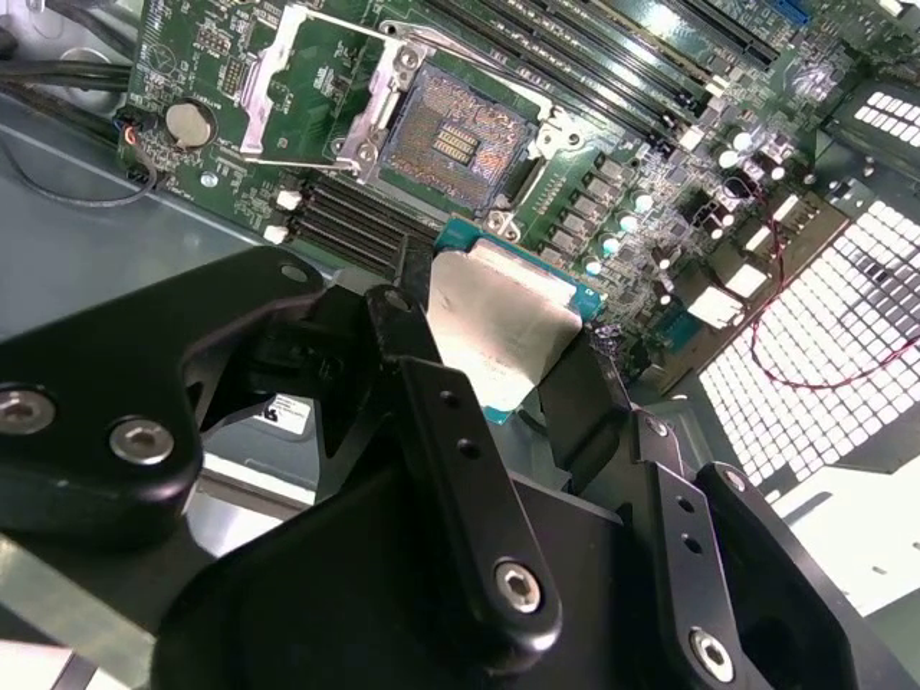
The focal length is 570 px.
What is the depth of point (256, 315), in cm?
9.0
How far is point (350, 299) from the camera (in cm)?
11.2
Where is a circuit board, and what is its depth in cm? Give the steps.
Location: (582, 128)
Edge pixels: (164, 176), (807, 176)
Apparent span = 807 - 164 = 643 px
True span ~ 31.1 cm
Distance from the camera = focal length * true span / apparent span = 570 * 31.1 / 643 = 27.6 cm
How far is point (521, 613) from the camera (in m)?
0.06
